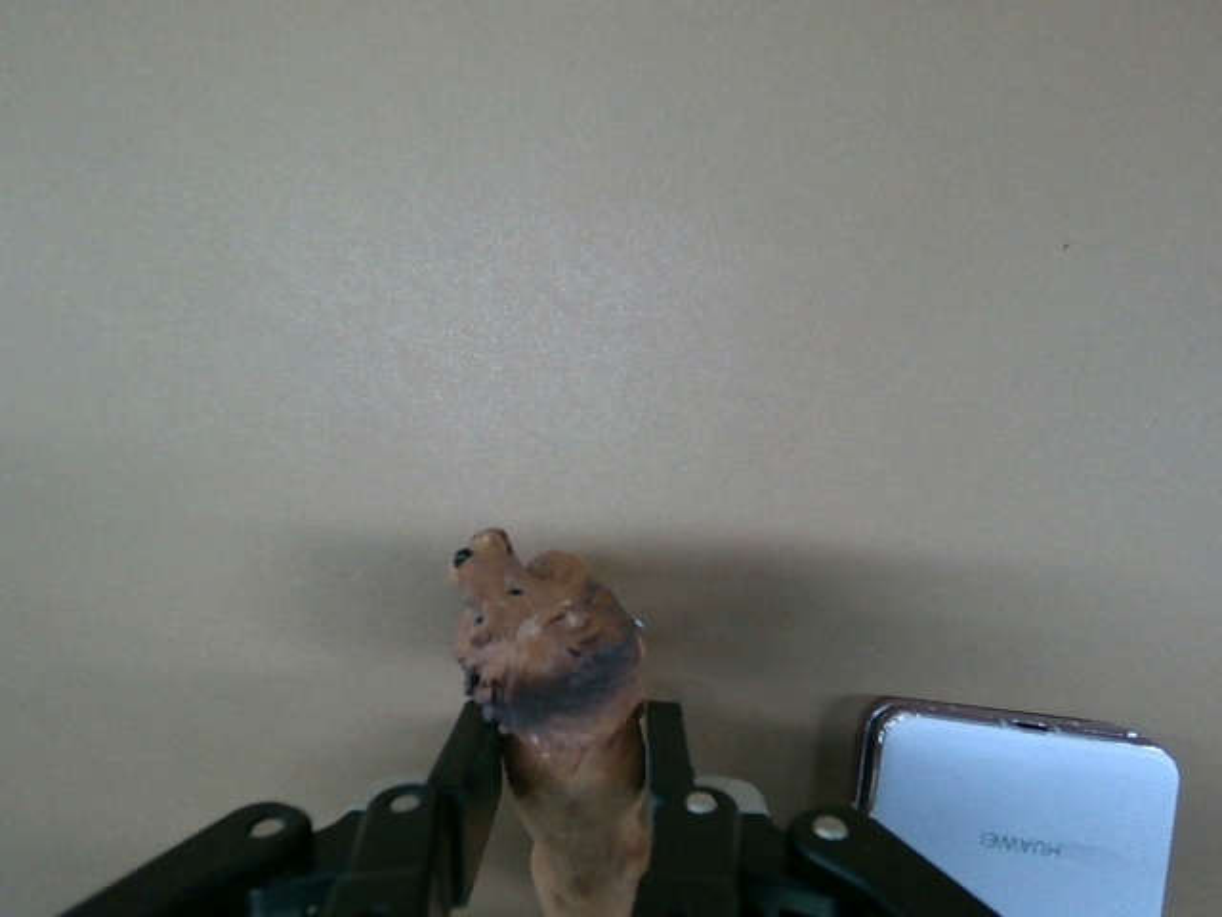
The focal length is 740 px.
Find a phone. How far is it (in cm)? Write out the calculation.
Location: (1022, 818)
Endpoints: (869, 804), (1173, 835)
Span in the image = sqrt((1173 - 869)^2 + (835 - 804)^2) = 306 px
Physical span: about 7.8 cm
Distance from the camera = focal length * physical span / span in the image = 740 * 7.8 / 306 = 18.9 cm
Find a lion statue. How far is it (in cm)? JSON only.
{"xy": [554, 652], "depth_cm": 12.8}
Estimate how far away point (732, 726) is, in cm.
19.8
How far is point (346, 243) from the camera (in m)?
0.194
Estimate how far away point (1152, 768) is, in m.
0.188
